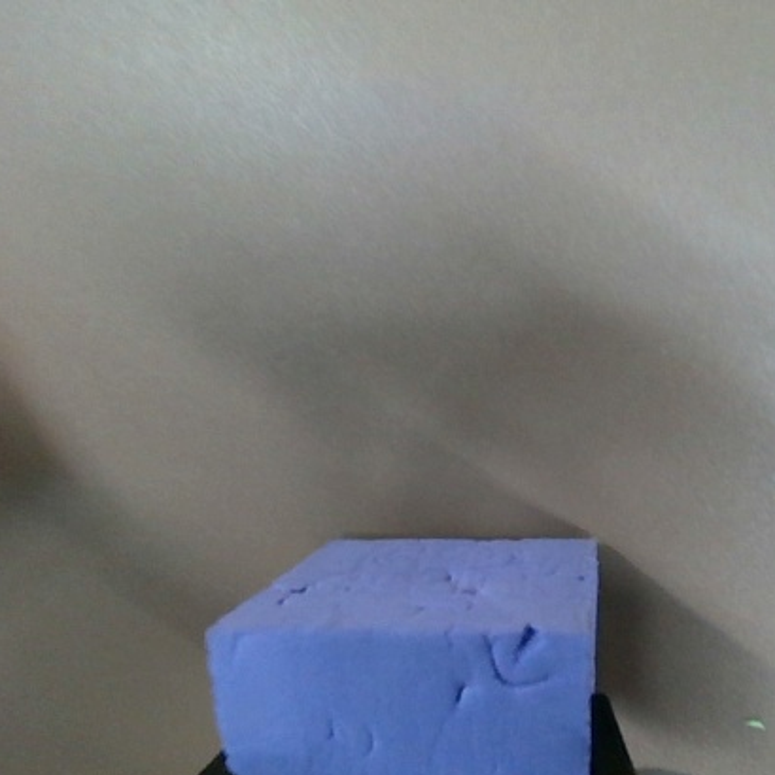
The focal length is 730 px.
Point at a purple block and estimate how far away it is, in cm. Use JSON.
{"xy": [405, 685], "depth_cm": 11.4}
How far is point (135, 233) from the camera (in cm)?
18.4
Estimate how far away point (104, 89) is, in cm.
18.1
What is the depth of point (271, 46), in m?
0.170
